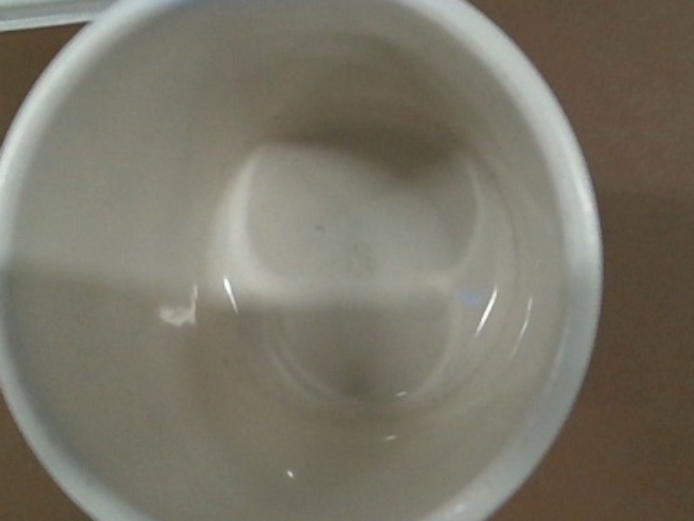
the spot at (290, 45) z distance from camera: 127 millimetres
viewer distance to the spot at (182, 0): 101 millimetres
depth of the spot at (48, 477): 308 millimetres
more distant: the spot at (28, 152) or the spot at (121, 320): The spot at (121, 320)
